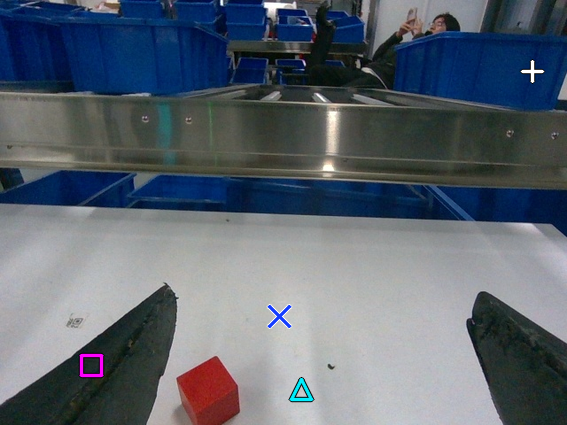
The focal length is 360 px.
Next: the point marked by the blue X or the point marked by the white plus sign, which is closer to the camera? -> point marked by the blue X
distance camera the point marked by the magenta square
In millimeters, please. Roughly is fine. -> 68
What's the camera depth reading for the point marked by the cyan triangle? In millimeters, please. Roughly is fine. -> 307
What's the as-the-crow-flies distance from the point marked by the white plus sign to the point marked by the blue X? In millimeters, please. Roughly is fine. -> 915
